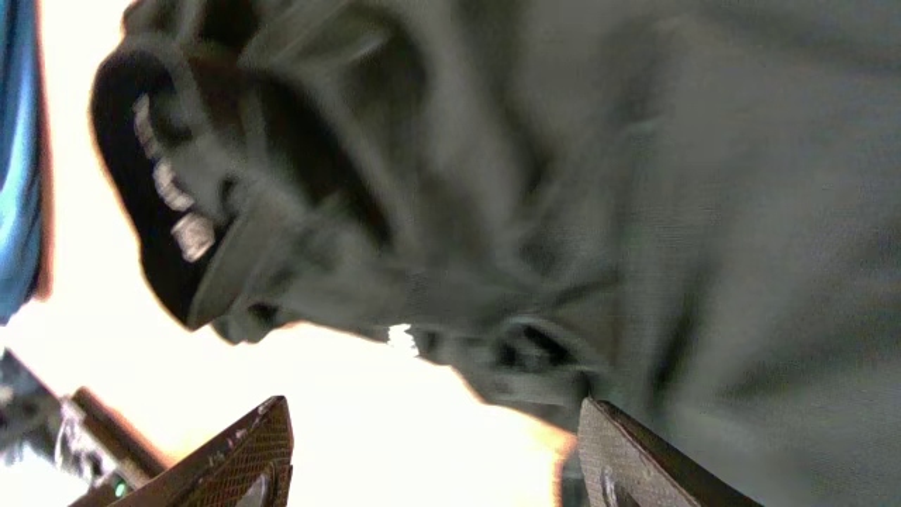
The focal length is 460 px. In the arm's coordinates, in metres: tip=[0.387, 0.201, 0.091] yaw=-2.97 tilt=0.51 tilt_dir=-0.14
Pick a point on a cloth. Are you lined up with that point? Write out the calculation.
Cloth: pixel (577, 182)
Where the gripper would land: (543, 305)
Gap right in the image: about 0.006 m
Gap up in the image: about 0.041 m
Image right, in the arm's axes = (cos(yaw), sin(yaw)) = (cos(-2.97), sin(-2.97)) = (-0.985, -0.171)
Image up, in the arm's axes = (-sin(yaw), cos(yaw)) = (0.171, -0.985)
Move = gap right * image right + gap up * image up = 0.006 * (-0.985, -0.171) + 0.041 * (0.171, -0.985) = (0.001, -0.041) m
New position = tip + move = (0.387, 0.201) + (0.001, -0.041) = (0.388, 0.160) m
Length of the move = sqrt(0.001^2 + (-0.041)^2) = 0.041 m
Lined up (within 0.02 m)? 0.041 >= 0.02, so no
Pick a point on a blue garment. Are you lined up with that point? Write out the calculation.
Blue garment: pixel (23, 33)
Where the gripper would land: (543, 305)
Gap right in the image: about -0.408 m
Gap up in the image: about 0.122 m
Image right, in the arm's axes = (cos(yaw), sin(yaw)) = (cos(-2.97), sin(-2.97)) = (-0.985, -0.171)
Image up, in the arm's axes = (-sin(yaw), cos(yaw)) = (0.171, -0.985)
Move = gap right * image right + gap up * image up = -0.408 * (-0.985, -0.171) + 0.122 * (0.171, -0.985) = (0.423, -0.050) m
New position = tip + move = (0.387, 0.201) + (0.423, -0.050) = (0.810, 0.151) m
Length of the move = sqrt(0.423^2 + (-0.050)^2) = 0.426 m
Lined up (within 0.02 m)? 0.426 >= 0.02, so no
